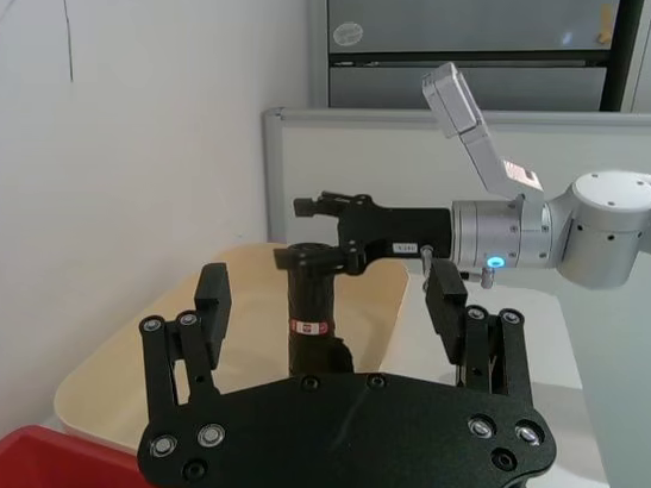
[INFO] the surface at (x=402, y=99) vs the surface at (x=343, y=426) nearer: the surface at (x=343, y=426)
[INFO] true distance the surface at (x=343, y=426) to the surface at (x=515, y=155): 31.3 in
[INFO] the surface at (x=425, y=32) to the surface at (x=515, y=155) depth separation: 12.5 in
